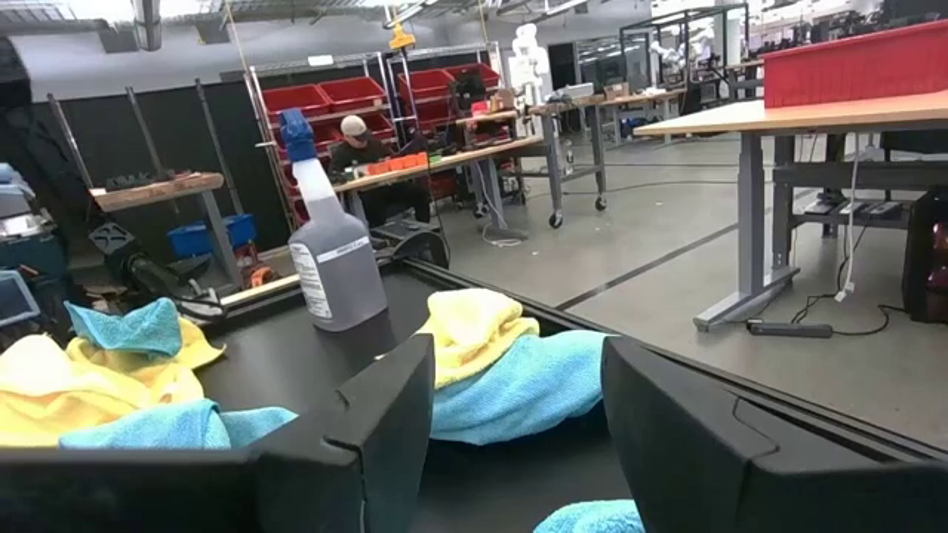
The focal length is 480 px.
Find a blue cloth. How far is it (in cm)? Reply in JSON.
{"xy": [538, 387], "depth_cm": 34.3}
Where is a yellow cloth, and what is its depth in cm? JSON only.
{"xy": [476, 324], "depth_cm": 37.8}
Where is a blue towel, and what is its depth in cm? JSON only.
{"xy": [145, 330], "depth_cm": 52.0}
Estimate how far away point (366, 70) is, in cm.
497.5
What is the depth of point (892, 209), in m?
2.179
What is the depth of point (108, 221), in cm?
61.3
